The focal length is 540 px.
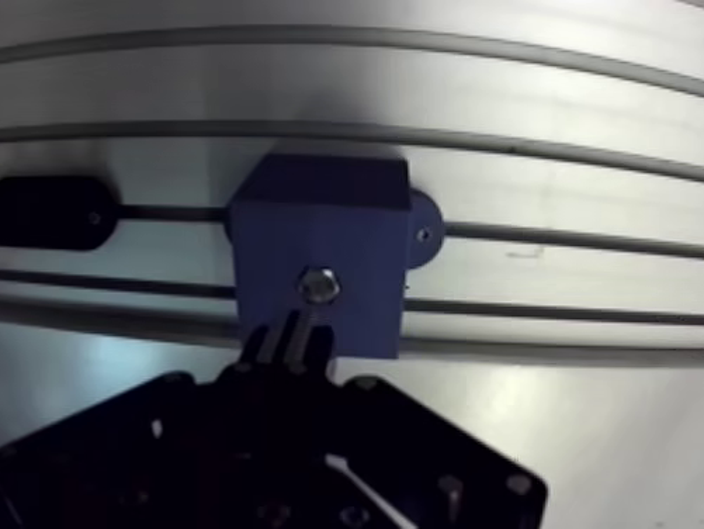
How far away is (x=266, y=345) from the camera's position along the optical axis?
156 millimetres

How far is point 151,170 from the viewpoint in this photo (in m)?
0.28

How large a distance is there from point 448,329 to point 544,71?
16.1 centimetres

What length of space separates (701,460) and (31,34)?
0.57m

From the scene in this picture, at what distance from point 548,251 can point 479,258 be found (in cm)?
4.0

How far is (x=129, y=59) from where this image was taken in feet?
0.84

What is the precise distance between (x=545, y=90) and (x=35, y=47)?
0.29m

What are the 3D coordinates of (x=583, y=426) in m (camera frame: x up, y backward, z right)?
(-0.113, -0.339, 0.161)

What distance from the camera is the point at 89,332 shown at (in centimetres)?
32.7

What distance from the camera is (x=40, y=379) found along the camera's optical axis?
352 millimetres

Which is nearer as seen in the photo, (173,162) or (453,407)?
(173,162)

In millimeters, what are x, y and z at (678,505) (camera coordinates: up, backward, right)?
(-217, -382, 289)

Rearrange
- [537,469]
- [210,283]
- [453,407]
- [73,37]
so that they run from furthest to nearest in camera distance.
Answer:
[537,469] → [453,407] → [210,283] → [73,37]

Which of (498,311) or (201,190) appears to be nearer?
(201,190)

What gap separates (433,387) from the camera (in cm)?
32.9

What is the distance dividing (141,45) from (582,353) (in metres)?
0.32

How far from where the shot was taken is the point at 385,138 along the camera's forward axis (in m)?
0.27

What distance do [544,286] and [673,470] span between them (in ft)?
0.73

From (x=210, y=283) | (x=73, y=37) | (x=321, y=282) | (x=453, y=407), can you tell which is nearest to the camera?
(x=321, y=282)

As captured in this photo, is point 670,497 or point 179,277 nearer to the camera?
point 179,277

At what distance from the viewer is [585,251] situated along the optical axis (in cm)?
29.0

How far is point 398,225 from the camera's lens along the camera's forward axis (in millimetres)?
215

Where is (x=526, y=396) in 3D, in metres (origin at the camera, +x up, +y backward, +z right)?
(-0.085, -0.328, 0.112)
